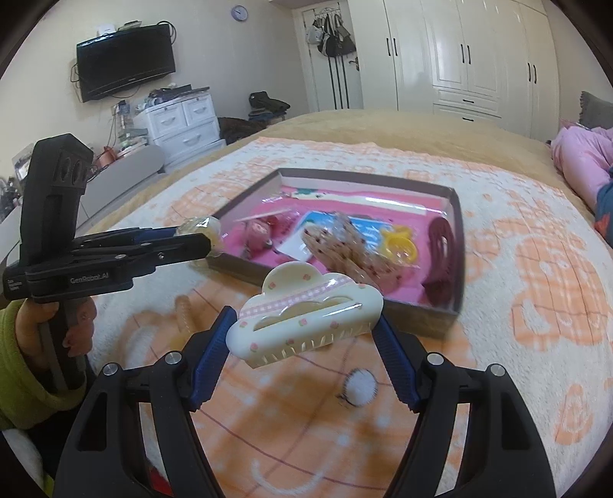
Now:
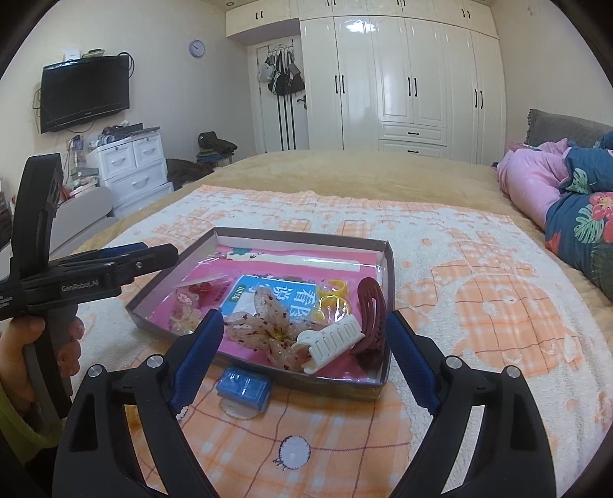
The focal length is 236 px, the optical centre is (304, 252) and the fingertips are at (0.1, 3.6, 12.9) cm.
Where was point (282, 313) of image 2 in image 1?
[360, 238]
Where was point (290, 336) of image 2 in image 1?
[364, 262]
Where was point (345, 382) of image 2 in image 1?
[420, 308]
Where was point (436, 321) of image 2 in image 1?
[498, 269]
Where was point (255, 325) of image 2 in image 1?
[334, 243]
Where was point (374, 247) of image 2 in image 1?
[440, 193]
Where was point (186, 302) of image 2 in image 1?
[260, 230]
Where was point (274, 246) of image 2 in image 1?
[340, 186]
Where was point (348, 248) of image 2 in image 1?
[415, 192]
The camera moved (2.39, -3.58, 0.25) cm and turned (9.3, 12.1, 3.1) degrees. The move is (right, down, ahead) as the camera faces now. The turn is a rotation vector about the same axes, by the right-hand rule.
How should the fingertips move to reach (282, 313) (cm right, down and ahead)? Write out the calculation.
In image 1: (360, 238)
Lens distortion: small
With the camera's turn undone = (360, 238) rotated by (-9.3, -12.1, -3.1) degrees = (309, 275)
Parallax in y = 275 − 313 = -38 px
Pixels from centre = 275 − 252 = 23 px
Depth = (focal length × move down − pixels from centre × move ahead) / parallax = (236 × (-3.58) − 23 × 0.25) / (-38) = (-844.88 − 5.75) / (-38) = -850.63 / (-38) = 22.4 cm
Right of the camera ≈ -2.1 cm
Down from the camera ≈ 6.0 cm
From the fingertips = (right, down, depth) − fingertips = (-2.1, 6.0, 22.4) − (0.1, 3.6, 12.9) = (-2.2, 2.4, 9.5) cm
Between the fingers? no
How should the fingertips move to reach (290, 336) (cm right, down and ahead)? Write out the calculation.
In image 1: (364, 262)
Lens distortion: too large to triangulate
Depth by eye ≈ 21.3 cm
Right of the camera ≈ -1.3 cm
Down from the camera ≈ 8.0 cm
From the fingertips = (right, down, depth) − fingertips = (-1.3, 8.0, 21.3) − (0.1, 3.6, 12.9) = (-1.4, 4.4, 8.4) cm
Between the fingers? no
